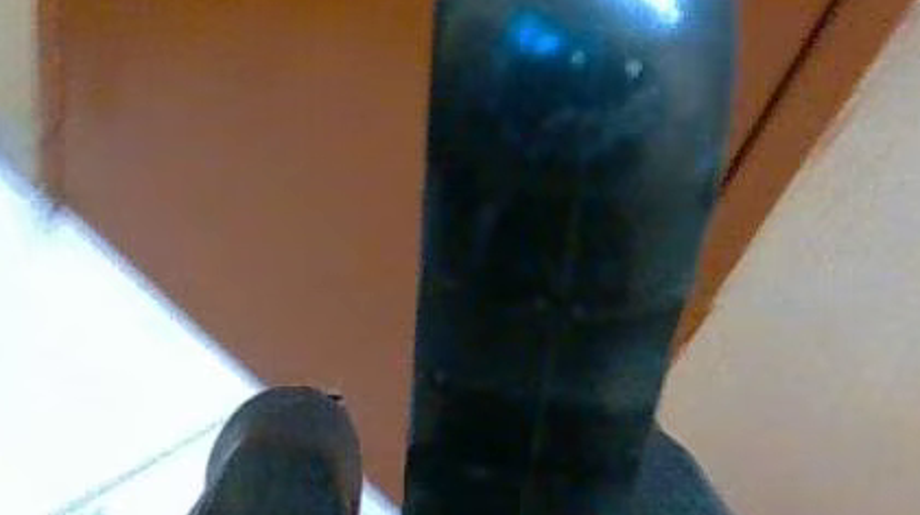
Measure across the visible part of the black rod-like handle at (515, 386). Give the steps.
Actual size ~ 1.6 cm
Opposite edges: (413, 375), (656, 403)
Size in the image = sqrt((656 - 413)**2 + (403 - 375)**2) = 245 px
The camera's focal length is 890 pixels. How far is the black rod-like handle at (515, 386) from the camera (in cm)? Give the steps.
Distance from the camera = focal length * actual size / size in the image = 890 * 1.6 / 245 = 5.8 cm
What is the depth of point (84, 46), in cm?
99.4
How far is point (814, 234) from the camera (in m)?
0.56
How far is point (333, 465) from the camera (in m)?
0.08
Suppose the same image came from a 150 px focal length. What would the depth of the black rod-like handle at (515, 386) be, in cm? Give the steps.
Distance from the camera = focal length * actual size / size in the image = 150 * 1.6 / 245 = 1.0 cm
